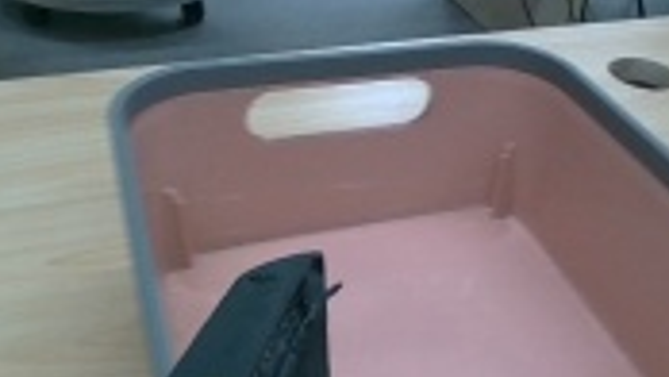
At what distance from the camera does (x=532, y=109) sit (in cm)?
38.2

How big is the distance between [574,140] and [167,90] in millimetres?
171

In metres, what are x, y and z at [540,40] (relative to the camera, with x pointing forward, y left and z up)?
(0.608, -0.151, 0.108)

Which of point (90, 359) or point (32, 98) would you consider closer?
point (90, 359)

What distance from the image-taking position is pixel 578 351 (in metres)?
0.334

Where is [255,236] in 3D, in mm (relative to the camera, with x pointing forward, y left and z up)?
(390, 35, -23)

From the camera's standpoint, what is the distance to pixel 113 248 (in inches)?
15.52

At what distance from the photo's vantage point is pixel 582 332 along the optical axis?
0.344 meters

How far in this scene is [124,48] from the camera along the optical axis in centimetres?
188.7

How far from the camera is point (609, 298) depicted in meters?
0.342

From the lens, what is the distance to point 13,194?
427 mm

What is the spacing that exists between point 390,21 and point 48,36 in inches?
30.17

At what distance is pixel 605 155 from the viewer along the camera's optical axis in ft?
1.110

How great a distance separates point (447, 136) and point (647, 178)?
0.108 m

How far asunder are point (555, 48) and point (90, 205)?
34.4 cm

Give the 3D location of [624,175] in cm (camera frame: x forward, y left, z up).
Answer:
(32.6, -11.7, 0.6)

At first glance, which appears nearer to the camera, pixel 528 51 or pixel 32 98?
pixel 528 51

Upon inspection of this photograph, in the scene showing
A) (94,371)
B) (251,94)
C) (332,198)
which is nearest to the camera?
(94,371)

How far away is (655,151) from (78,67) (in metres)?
1.641

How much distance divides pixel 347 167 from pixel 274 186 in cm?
3.5

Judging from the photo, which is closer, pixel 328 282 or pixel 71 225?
pixel 328 282

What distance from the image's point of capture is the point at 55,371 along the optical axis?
33.0 cm

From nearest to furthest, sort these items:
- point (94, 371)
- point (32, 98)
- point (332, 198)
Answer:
point (94, 371) → point (332, 198) → point (32, 98)
